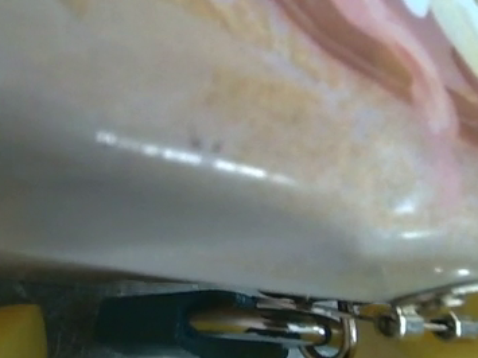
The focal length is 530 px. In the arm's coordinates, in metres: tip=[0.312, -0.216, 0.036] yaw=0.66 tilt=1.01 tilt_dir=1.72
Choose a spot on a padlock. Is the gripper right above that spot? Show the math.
Padlock: pixel (173, 326)
Where the gripper would land: (198, 329)
Error right in the image ≈ -0.011 m
Error up in the image ≈ 0.000 m
Image right, in the arm's axes = (cos(yaw), sin(yaw)) = (cos(0.66), sin(0.66)) = (0.790, 0.613)
Image up, in the arm's axes = (-sin(yaw), cos(yaw)) = (-0.613, 0.790)
Move = error right × image right + error up × image up = -0.011 × (0.790, 0.613) + 0.000 × (-0.613, 0.790) = (-0.009, -0.007) m
New position = tip + move = (0.312, -0.216) + (-0.009, -0.007) = (0.303, -0.223) m
Distance to move = √((-0.009)² + (-0.007)²) = 0.011 m
Lined up (within 0.02 m)? 0.011 < 0.02, so yes
